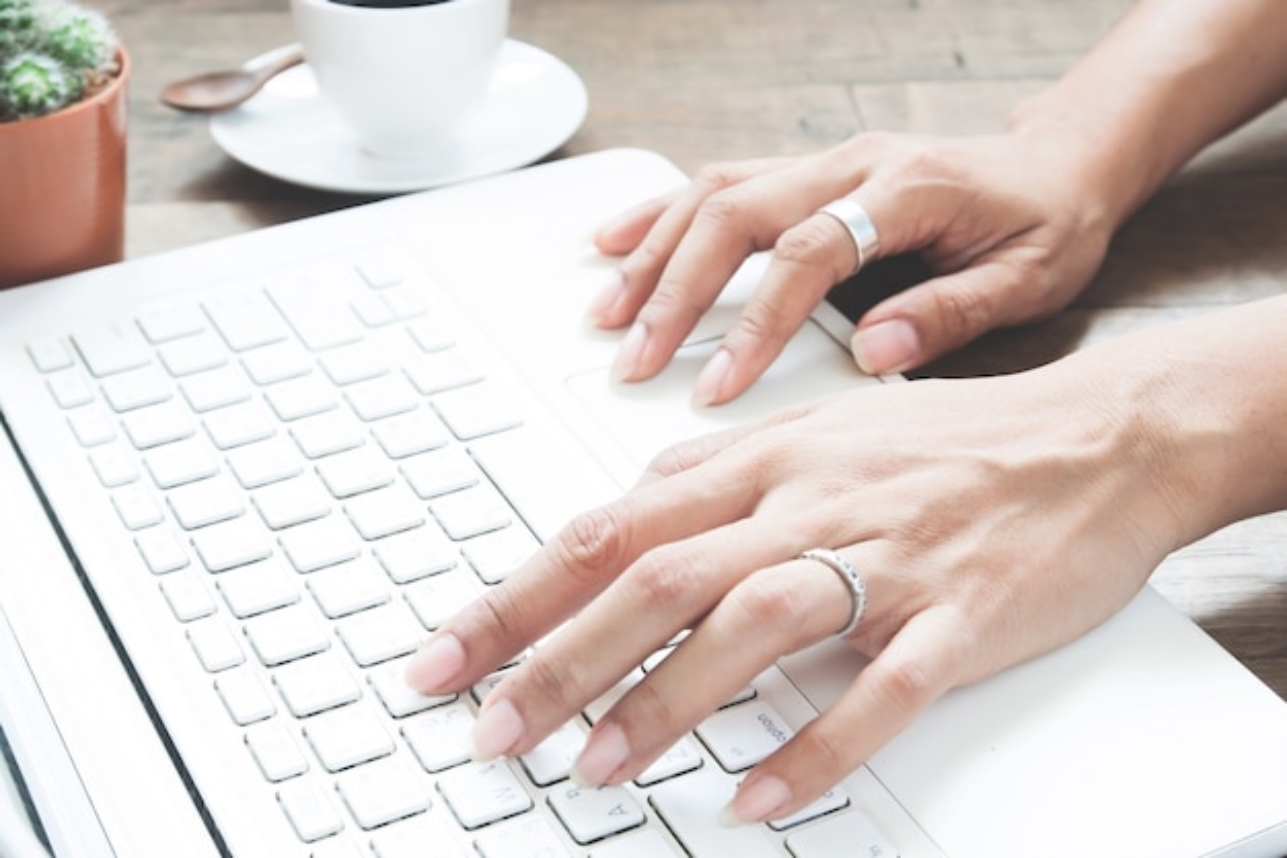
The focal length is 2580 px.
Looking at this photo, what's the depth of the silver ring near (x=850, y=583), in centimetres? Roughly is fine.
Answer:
Estimated at 57 centimetres.
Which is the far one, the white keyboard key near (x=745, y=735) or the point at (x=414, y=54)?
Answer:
Farther: the point at (x=414, y=54)
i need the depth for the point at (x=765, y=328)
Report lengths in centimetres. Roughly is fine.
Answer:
I'd estimate 69 centimetres.
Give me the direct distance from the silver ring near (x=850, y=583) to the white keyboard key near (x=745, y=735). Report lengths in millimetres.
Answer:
Close to 42 millimetres.
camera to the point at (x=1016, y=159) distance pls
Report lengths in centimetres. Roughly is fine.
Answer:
76 centimetres from the camera.
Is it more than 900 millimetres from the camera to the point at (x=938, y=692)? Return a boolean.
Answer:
False
